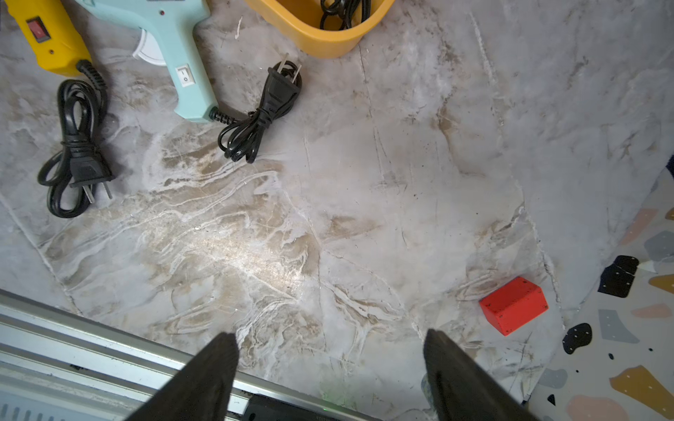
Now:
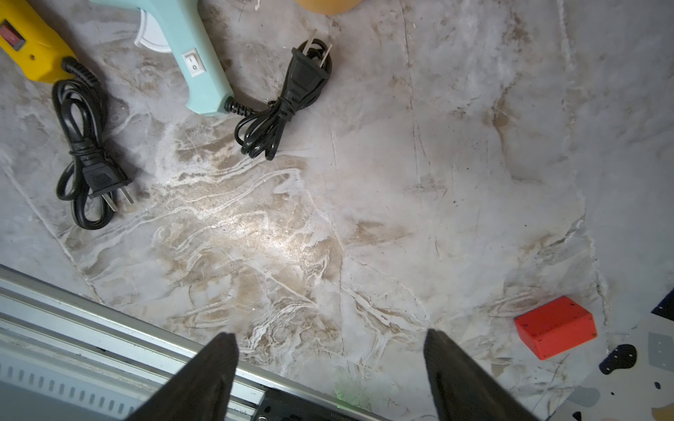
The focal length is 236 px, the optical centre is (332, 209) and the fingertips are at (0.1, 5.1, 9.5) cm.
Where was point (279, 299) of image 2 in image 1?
[262, 298]
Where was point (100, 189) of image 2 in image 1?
[82, 180]
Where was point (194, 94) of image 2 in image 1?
[183, 102]
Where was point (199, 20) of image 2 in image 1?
[192, 41]
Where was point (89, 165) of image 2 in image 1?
[77, 157]
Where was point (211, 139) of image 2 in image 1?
[195, 147]
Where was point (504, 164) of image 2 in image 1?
[452, 161]
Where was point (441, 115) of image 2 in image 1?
[396, 121]
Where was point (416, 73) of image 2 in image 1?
[372, 87]
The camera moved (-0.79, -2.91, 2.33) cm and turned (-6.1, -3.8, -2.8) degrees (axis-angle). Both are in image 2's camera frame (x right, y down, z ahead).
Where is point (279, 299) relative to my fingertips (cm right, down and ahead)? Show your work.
Match in image 1: (262, 298)
Lens distortion: small
Corrected for the turn = (262, 298) rotated by (6.1, 3.8, 2.8) degrees = (277, 266)
Parallax in y = 266 - 299 = -33 px
Pixels from centre = 266 - 209 = 57 px
Depth = (focal length * move down - pixels from centre * move ahead) / parallax = (236 * (-2.91) - 57 * 2.33) / (-33) = (-686.76 - 132.81) / (-33) = -819.57 / (-33) = 24.8 cm
Right of the camera: about -5.5 cm
Down from the camera: about 8.8 cm
From the fingertips = (right, down, depth) - fingertips = (-5.5, 8.8, 24.8) - (0.1, 5.1, 9.5) = (-5.6, 3.7, 15.3) cm
Is that point where the fingertips would close? no
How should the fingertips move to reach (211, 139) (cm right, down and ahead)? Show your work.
Match in image 1: (195, 147)
Lens distortion: small
Corrected for the turn = (195, 147) rotated by (6.1, 3.8, 2.8) degrees = (215, 116)
Parallax in y = 116 - 139 = -23 px
Pixels from centre = 116 - 209 = -93 px
Depth = (focal length * move down - pixels from centre * move ahead) / parallax = (236 * (-2.91) - (-93) * 2.33) / (-23) = (-686.76 - (-216.69)) / (-23) = -470.07 / (-23) = 20.4 cm
Right of the camera: about -10.5 cm
Down from the camera: about -5.7 cm
From the fingertips = (right, down, depth) - fingertips = (-10.5, -5.7, 20.4) - (0.1, 5.1, 9.5) = (-10.6, -10.8, 10.9) cm
Is that point where the fingertips would close? no
